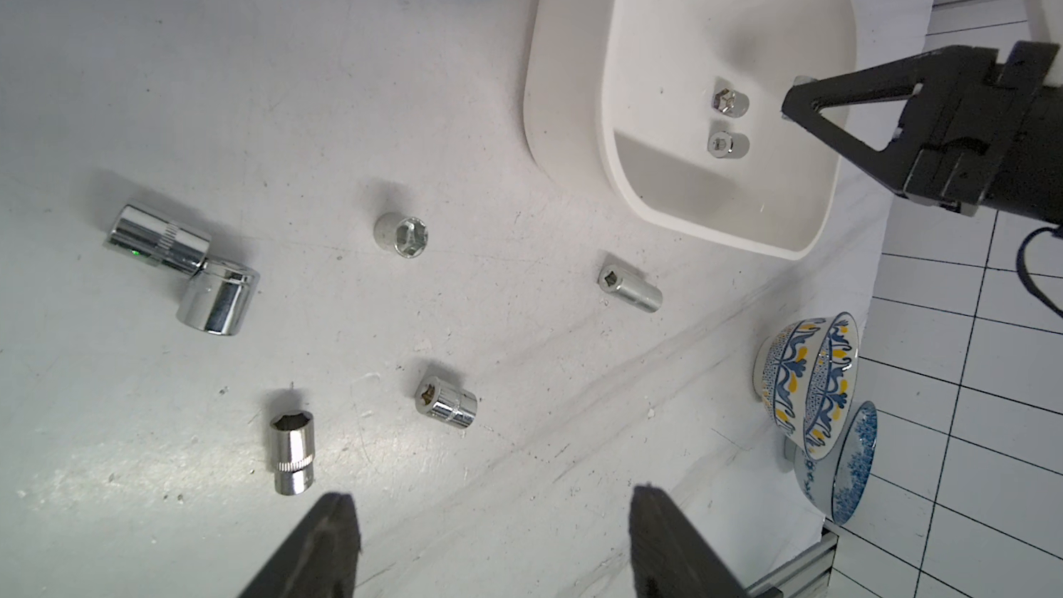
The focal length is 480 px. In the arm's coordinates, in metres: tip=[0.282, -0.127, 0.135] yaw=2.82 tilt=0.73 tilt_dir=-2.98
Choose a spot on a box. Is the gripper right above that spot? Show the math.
Box: at (721, 8)
Going straight down, the gripper lands at: (285, 334)
Offset right in the picture ≈ 0.282 m
Offset up in the picture ≈ 0.152 m
Picture right, in the arm's axes = (cos(yaw), sin(yaw)) = (cos(2.82), sin(2.82)) = (-0.949, 0.316)
Picture up, in the arm's axes = (-sin(yaw), cos(yaw)) = (-0.316, -0.949)
Move = offset right · picture right + offset up · picture up = 0.282 · (-0.949, 0.316) + 0.152 · (-0.316, -0.949) = (-0.316, -0.055) m
Target = tip + move = (0.282, -0.127) + (-0.316, -0.055) = (-0.034, -0.182) m
Distance to move = √((-0.316)² + (-0.055)²) = 0.321 m
Lined up (within 0.02 m)? 0.321 ≥ 0.02, so no
